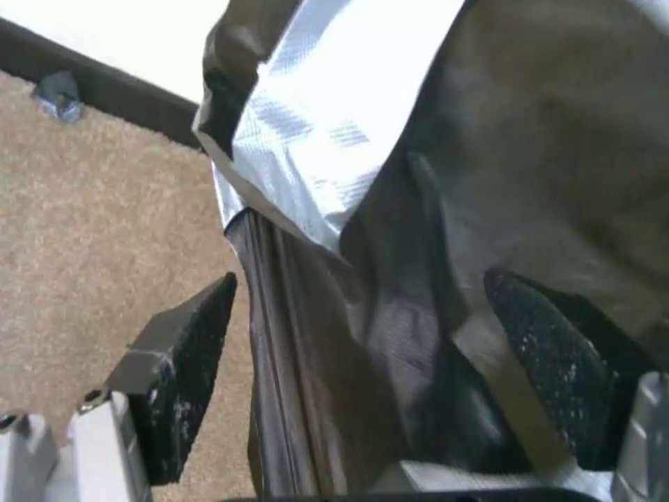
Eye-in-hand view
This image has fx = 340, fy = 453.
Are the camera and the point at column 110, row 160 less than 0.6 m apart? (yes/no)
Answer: yes
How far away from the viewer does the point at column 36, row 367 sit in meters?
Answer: 0.30
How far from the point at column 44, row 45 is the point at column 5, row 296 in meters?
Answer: 0.20
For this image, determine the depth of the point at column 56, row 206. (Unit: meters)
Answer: 0.35
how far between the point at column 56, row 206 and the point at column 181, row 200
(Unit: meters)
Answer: 0.12
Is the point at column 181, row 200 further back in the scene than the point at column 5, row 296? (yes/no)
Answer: yes
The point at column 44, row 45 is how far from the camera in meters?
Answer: 0.36
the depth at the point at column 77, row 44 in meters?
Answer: 0.36
